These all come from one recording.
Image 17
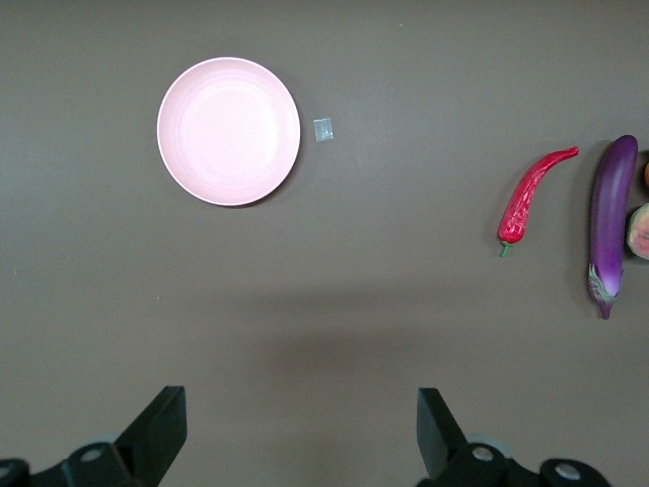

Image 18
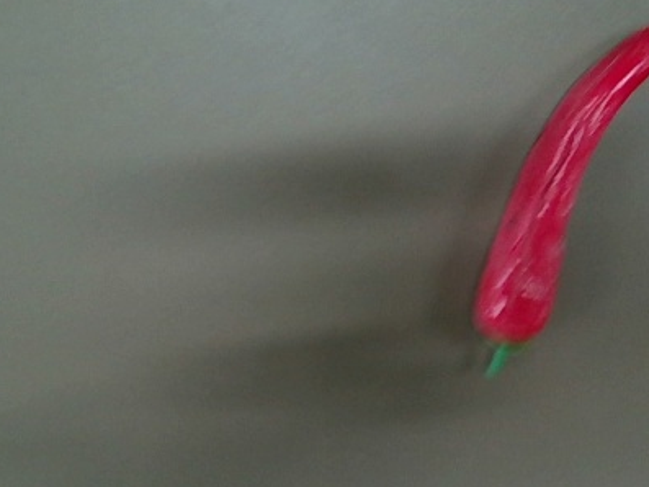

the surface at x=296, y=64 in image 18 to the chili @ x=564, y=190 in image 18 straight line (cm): 11.8
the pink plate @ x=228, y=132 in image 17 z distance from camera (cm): 55.3
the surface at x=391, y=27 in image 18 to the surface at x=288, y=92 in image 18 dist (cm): 4.8
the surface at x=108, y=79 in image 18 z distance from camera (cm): 26.4
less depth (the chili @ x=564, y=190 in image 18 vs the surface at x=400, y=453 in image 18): chili @ x=564, y=190 in image 18
